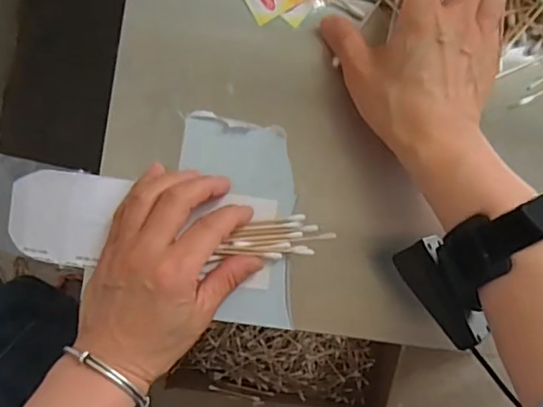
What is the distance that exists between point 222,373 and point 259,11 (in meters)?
0.574

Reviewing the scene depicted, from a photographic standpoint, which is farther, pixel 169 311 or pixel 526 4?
pixel 526 4

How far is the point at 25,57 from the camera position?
0.864 metres

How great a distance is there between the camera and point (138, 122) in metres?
0.399

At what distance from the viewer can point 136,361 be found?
34.3 centimetres

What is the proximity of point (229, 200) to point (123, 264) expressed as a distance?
0.281 ft

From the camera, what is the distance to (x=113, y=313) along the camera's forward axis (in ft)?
1.131

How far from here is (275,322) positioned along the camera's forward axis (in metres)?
0.398

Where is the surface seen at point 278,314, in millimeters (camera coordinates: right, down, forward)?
(5, 78, 397)

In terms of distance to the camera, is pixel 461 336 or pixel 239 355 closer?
pixel 461 336

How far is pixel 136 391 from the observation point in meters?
0.346

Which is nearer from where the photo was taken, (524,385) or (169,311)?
(524,385)

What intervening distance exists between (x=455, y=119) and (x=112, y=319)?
237 millimetres

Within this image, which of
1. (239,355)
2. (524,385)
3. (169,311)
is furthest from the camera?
(239,355)

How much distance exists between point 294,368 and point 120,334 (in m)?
0.532

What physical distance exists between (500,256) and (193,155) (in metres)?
0.207

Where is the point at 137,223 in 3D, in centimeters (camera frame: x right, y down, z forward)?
(-8.3, 1.3, 35.8)

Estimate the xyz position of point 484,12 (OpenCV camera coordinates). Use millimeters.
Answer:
(133, -118, 370)

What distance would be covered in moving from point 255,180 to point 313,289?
0.283ft

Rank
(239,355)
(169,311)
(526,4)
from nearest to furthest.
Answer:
1. (169,311)
2. (526,4)
3. (239,355)

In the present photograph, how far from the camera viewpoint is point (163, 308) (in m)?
0.340

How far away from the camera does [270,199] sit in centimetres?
40.2

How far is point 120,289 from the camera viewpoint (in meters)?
0.345
